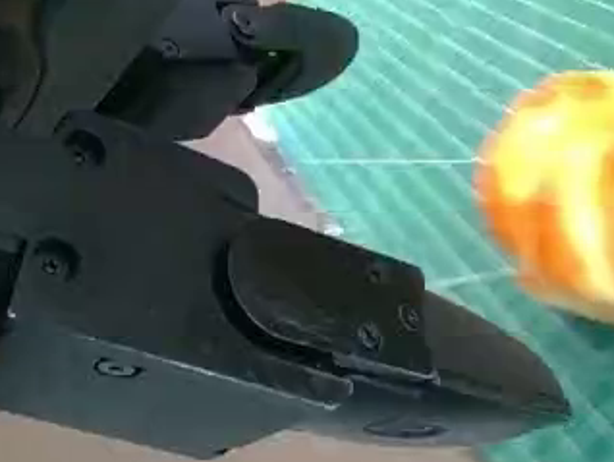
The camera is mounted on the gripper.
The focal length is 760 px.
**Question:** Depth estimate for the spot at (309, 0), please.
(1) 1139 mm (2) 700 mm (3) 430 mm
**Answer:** (3)

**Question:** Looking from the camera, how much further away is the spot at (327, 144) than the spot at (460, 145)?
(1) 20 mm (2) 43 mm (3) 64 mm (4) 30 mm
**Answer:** (3)

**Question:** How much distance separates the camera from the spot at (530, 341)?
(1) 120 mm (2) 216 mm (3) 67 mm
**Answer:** (2)

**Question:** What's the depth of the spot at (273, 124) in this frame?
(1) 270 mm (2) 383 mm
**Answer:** (2)

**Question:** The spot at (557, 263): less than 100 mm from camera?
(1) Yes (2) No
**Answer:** (2)

